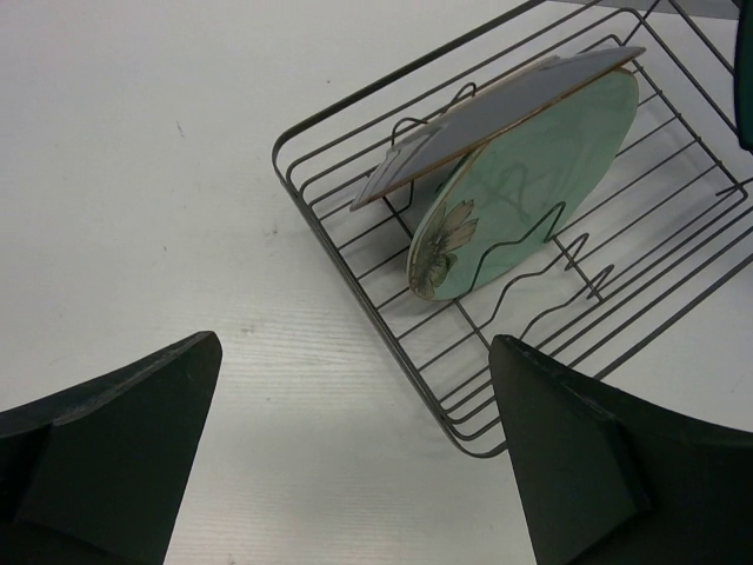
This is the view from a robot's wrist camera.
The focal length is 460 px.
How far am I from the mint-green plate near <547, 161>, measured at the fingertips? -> About 23.0 cm from the mint-green plate near <547, 161>.
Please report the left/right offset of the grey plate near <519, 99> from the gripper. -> Should be 8.6 cm to the right.
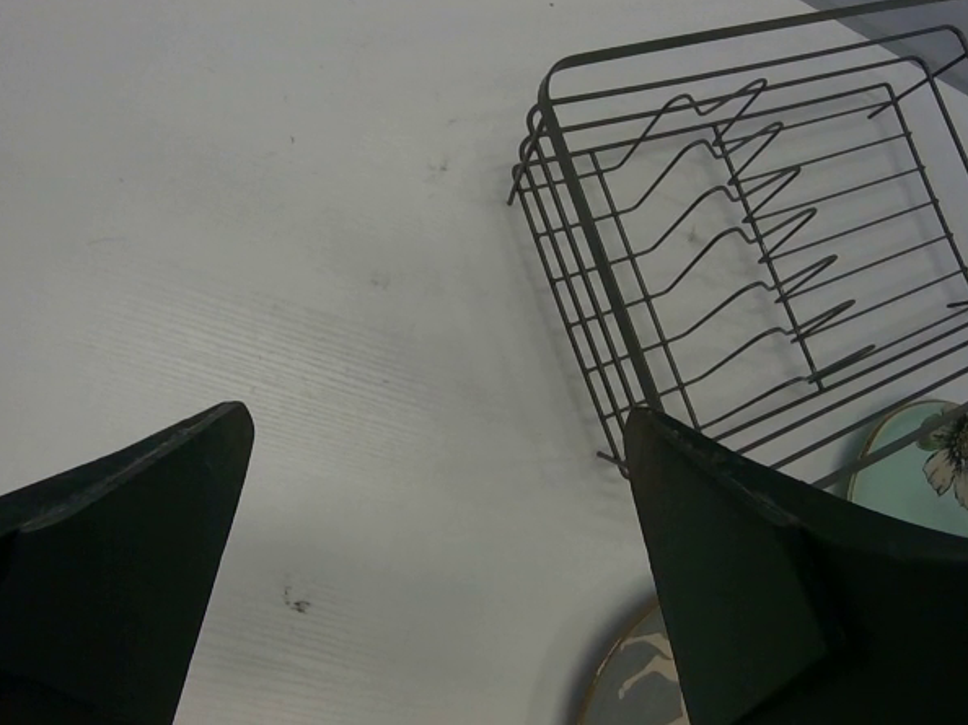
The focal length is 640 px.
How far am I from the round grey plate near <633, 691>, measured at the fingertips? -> About 32.1 cm from the round grey plate near <633, 691>.
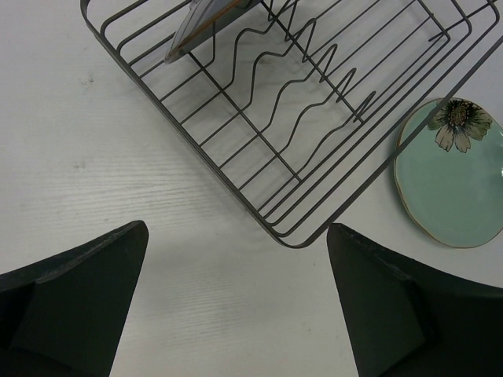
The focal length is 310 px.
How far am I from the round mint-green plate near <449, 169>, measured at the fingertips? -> About 38.2 cm from the round mint-green plate near <449, 169>.
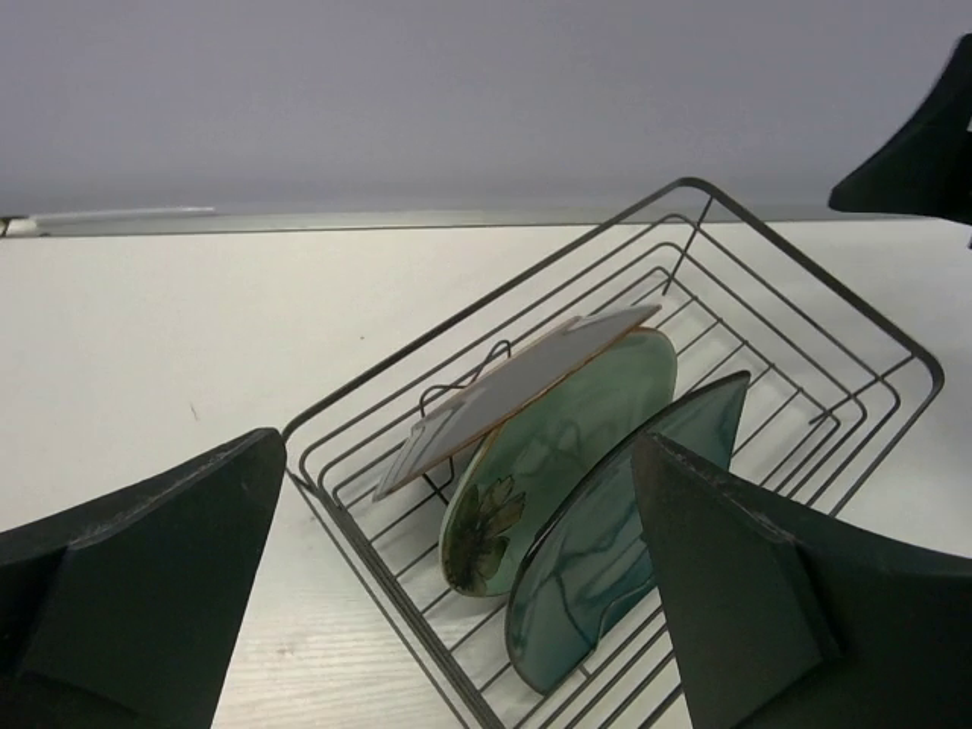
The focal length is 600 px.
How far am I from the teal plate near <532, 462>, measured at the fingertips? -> About 21.0 cm from the teal plate near <532, 462>.
